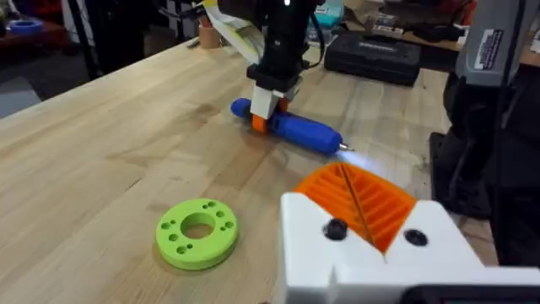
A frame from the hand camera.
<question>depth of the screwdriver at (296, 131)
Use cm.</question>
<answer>49 cm</answer>
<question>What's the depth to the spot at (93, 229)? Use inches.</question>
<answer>14 in</answer>
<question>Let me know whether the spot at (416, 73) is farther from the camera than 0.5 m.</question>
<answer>yes</answer>
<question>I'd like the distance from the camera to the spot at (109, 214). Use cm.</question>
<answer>37 cm</answer>
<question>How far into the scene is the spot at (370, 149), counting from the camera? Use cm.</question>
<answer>51 cm</answer>
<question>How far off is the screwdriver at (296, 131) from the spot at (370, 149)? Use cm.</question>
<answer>13 cm</answer>
